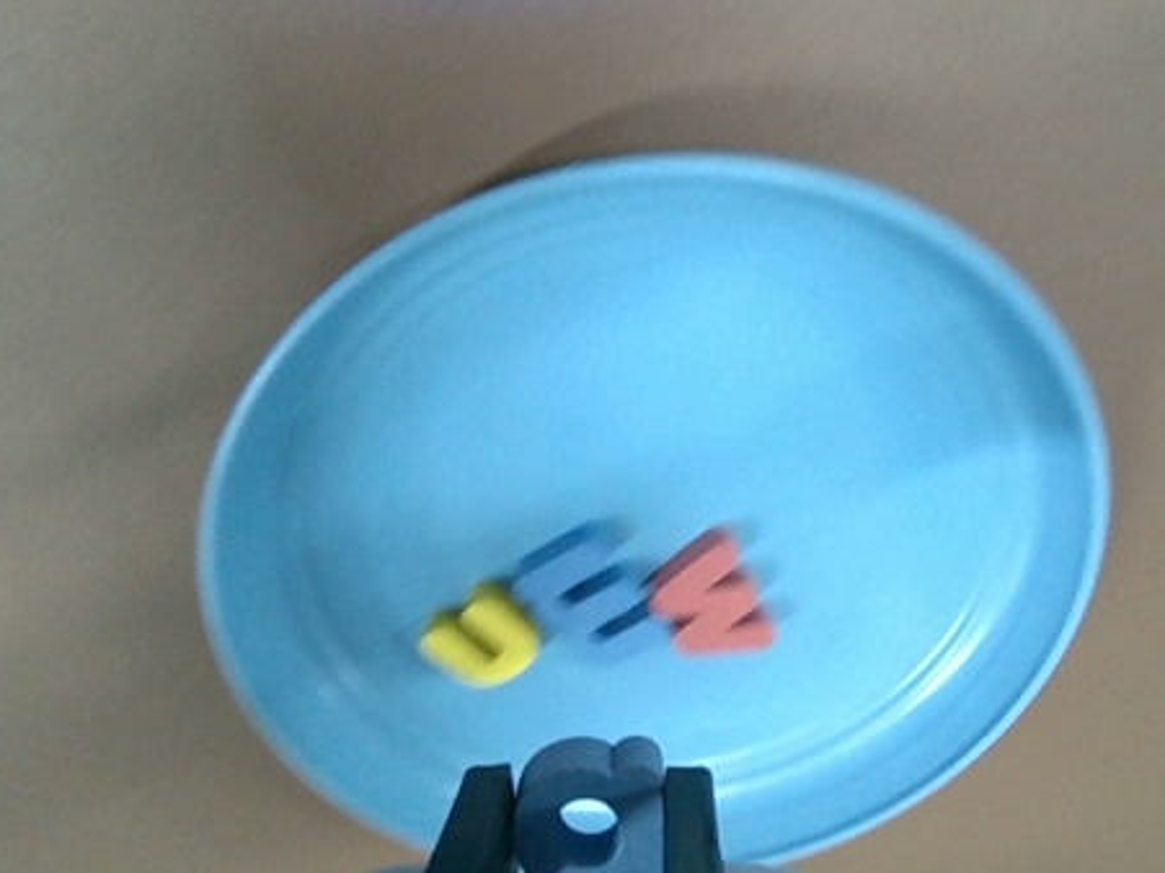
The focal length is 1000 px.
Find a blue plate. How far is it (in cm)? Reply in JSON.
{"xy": [662, 344], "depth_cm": 21.1}
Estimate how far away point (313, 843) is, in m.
0.29
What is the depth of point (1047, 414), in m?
0.21
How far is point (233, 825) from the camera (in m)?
0.28
